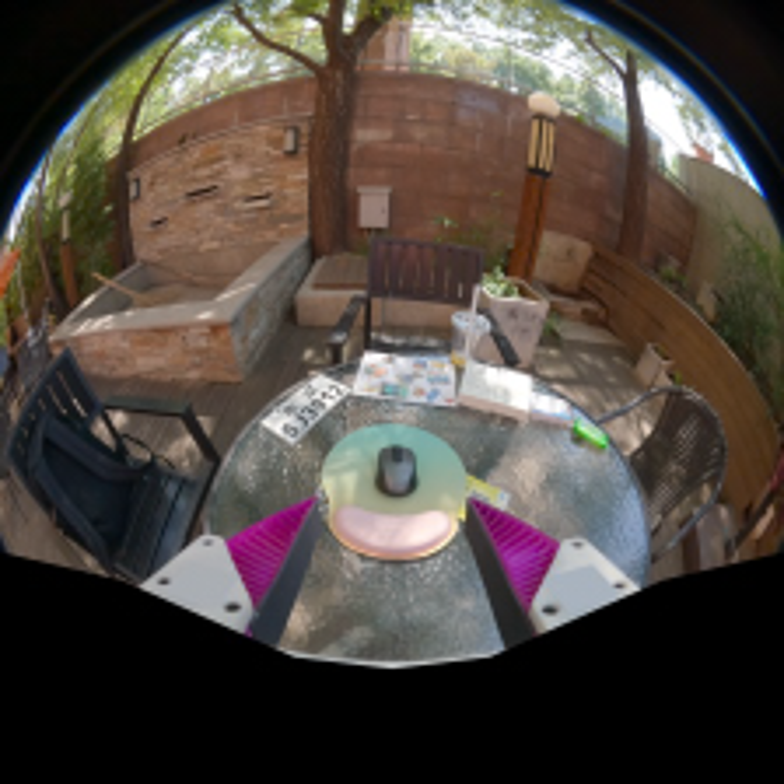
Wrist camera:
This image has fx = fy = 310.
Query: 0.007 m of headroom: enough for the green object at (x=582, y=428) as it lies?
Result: no
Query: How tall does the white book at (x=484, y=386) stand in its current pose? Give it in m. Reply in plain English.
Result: It's 0.030 m tall.
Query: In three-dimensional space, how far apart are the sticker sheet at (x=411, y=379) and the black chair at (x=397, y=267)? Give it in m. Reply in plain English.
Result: The distance is about 0.733 m.
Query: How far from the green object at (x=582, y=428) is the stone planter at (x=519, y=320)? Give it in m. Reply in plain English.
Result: Estimated: 1.375 m.
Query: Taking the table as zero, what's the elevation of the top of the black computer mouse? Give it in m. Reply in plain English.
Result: Its top is 0.038 m up.
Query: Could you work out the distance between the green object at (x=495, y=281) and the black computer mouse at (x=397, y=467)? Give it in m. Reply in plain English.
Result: Approximately 1.719 m.
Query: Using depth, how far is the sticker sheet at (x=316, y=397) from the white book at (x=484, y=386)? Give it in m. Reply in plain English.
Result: My estimate is 0.341 m.
